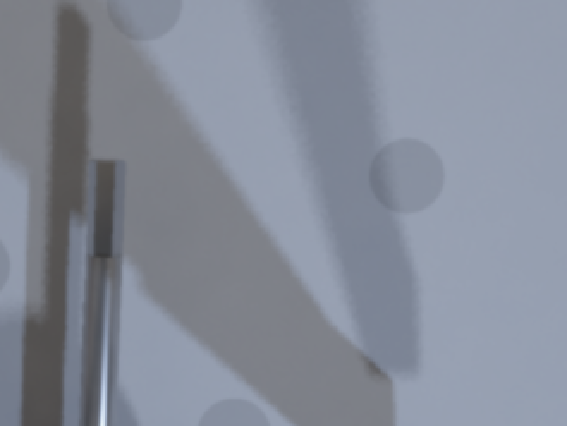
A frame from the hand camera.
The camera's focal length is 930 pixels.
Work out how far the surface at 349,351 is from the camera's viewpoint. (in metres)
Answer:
0.111 metres
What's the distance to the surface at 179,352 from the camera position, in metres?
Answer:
0.109 metres
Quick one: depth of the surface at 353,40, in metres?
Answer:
0.107 metres
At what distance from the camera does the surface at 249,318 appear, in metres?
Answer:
0.109 metres
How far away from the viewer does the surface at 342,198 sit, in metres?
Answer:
0.109 metres
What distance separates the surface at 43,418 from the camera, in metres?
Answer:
0.108 metres
